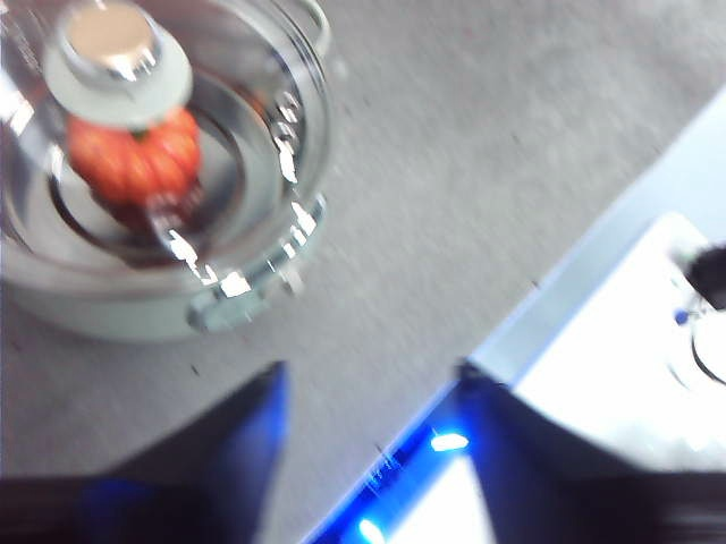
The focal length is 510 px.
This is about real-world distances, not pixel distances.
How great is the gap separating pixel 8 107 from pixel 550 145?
480mm

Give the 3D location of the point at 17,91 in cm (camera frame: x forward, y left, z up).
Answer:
(33.6, 23.0, 11.8)

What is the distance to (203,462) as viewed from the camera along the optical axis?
3.01 inches

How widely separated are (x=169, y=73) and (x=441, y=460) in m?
0.260

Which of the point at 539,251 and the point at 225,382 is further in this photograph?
the point at 539,251

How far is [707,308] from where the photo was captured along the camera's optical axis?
1.754ft

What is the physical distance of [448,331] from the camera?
1.508ft

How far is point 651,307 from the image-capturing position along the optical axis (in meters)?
0.523

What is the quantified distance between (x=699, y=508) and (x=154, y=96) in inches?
11.53

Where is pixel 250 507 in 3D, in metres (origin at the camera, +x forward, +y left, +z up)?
(0.073, 0.017, -0.033)

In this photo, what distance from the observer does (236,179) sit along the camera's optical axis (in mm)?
439

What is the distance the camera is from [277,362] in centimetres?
41.3

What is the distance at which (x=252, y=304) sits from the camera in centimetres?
35.0

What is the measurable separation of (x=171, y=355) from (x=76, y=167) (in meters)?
0.150

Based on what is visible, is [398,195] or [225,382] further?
[398,195]

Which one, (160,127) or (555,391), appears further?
(555,391)

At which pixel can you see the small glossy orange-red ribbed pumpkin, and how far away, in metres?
[135, 154], 0.333 metres

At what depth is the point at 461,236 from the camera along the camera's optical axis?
492 millimetres
